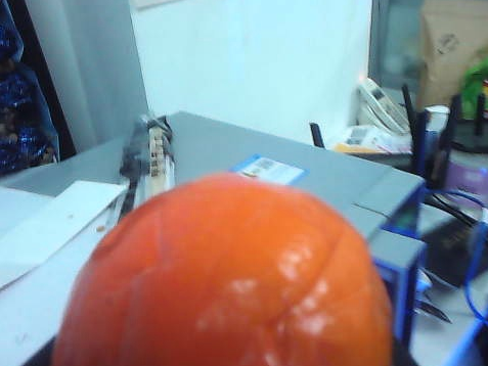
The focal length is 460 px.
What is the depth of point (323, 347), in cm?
7.6
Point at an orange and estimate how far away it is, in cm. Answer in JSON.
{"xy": [226, 291], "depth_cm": 7.5}
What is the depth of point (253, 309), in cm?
7.5
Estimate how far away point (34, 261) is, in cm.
32.9
